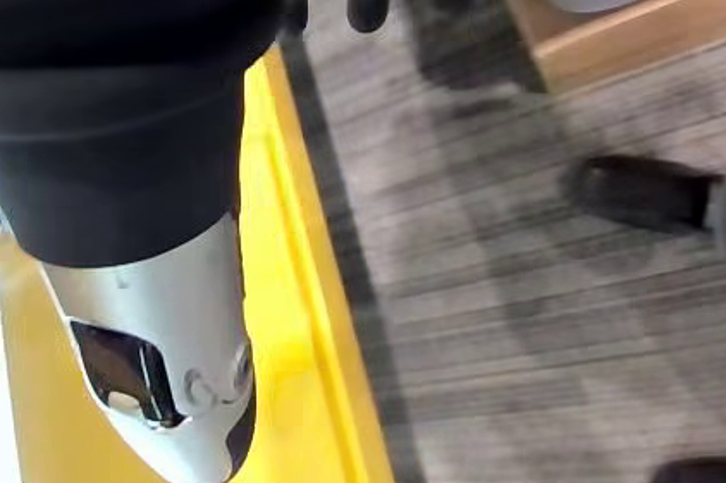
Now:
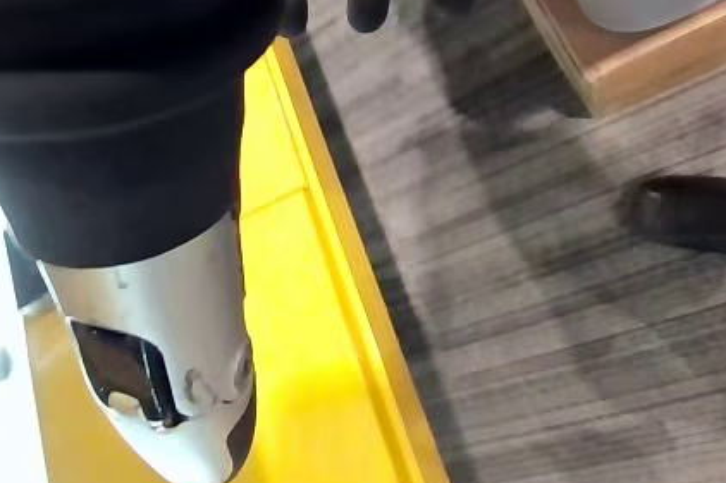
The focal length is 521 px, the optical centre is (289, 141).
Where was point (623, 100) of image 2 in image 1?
[578, 79]
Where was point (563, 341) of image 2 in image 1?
[498, 299]
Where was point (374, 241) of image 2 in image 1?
[332, 195]
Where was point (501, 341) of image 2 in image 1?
[442, 295]
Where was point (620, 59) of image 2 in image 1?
[572, 36]
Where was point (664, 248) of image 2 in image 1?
[601, 221]
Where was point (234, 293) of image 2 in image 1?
on the gripper
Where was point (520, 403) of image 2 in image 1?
[452, 352]
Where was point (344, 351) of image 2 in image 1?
[289, 289]
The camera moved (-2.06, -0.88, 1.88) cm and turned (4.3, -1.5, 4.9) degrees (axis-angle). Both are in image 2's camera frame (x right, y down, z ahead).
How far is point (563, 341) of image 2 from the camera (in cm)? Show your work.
In image 1: (498, 299)
Lens distortion: small
With the camera's turn undone = (498, 299) rotated by (-4.3, 1.5, -4.9) degrees = (534, 325)
Shift in x = 534 - 563 = -29 px
Pixels from centre = 534 - 289 = 245 px
Depth = (focal length × move right - pixels from centre × move ahead) / shift = (521 × (-2.06) - 245 × 1.88) / (-29) = (-1073.26 - 460.6) / (-29) = -1533.86 / (-29) = 52.9 cm
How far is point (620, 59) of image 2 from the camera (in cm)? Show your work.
In image 1: (572, 36)
Lens distortion: small
With the camera's turn undone = (572, 36) rotated by (-4.3, 1.5, -4.9) degrees = (577, 51)
Shift in x = 577 - 620 = -43 px
Pixels from centre = 577 - 289 = 288 px
Depth = (focal length × move right - pixels from centre × move ahead) / shift = (521 × (-2.06) - 288 × 1.88) / (-43) = (-1073.26 - 541.44) / (-43) = -1614.7 / (-43) = 37.6 cm
